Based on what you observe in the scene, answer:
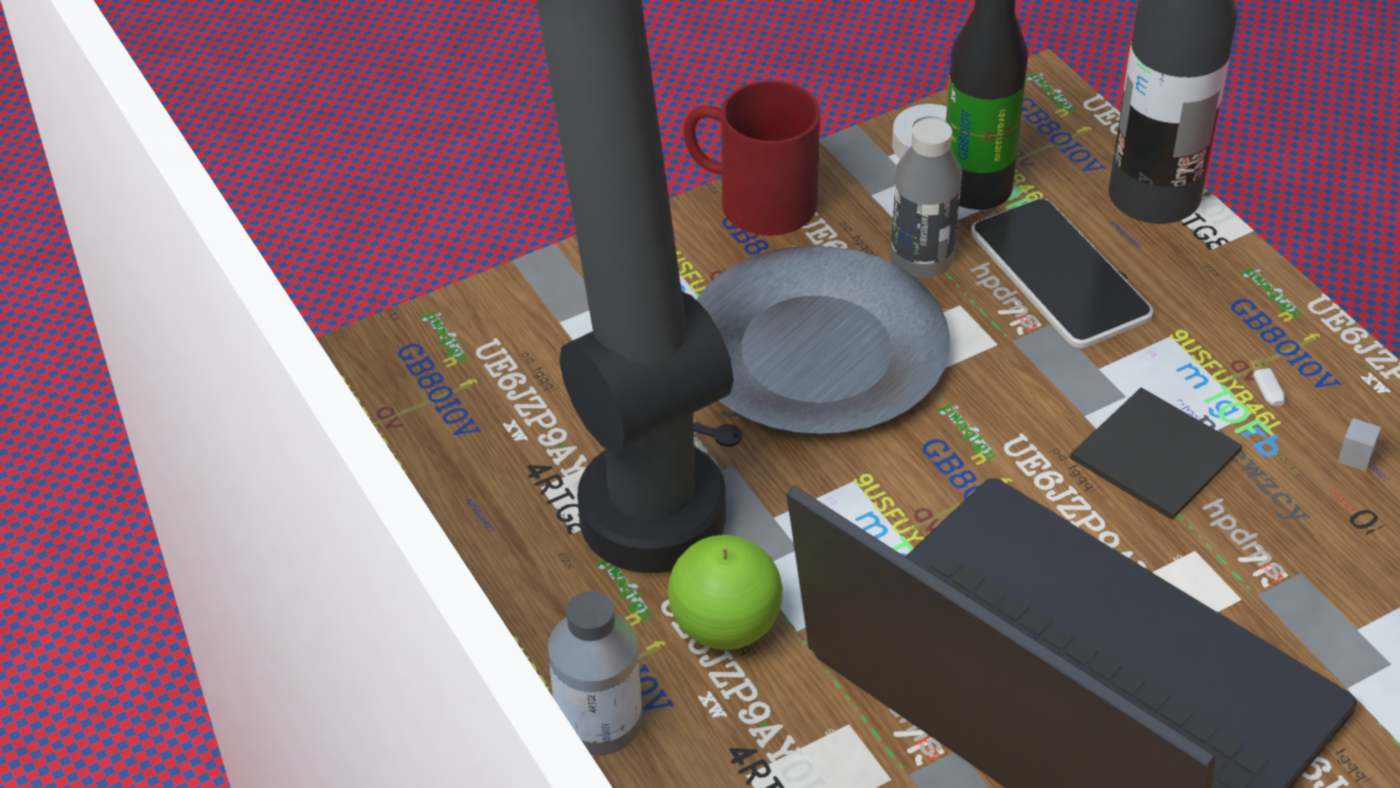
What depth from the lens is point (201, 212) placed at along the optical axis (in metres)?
1.129

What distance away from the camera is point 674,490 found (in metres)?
1.555

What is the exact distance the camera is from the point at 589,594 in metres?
1.420

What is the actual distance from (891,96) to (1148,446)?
5.724 feet

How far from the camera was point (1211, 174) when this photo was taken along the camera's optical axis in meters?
3.198

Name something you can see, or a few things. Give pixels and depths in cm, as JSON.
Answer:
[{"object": "key", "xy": [721, 433], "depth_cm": 166.9}, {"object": "phone", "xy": [1061, 273], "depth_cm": 177.6}]

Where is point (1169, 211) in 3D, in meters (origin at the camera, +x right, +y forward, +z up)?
(0.379, 1.818, 0.147)

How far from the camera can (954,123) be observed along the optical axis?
5.881 feet

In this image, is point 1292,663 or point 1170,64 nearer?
point 1292,663

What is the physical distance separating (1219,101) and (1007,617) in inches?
19.04

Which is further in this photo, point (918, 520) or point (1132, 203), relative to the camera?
point (1132, 203)

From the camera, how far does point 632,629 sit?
1.442 meters

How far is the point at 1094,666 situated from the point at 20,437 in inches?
70.20

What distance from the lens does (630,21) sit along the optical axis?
4.335 feet

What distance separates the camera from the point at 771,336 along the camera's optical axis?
1.738 metres

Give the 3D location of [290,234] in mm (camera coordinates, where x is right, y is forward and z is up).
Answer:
(-571, 3136, 222)

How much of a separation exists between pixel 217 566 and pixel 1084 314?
0.684 m

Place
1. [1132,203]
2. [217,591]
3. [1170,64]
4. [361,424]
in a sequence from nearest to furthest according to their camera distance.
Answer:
[361,424]
[217,591]
[1170,64]
[1132,203]
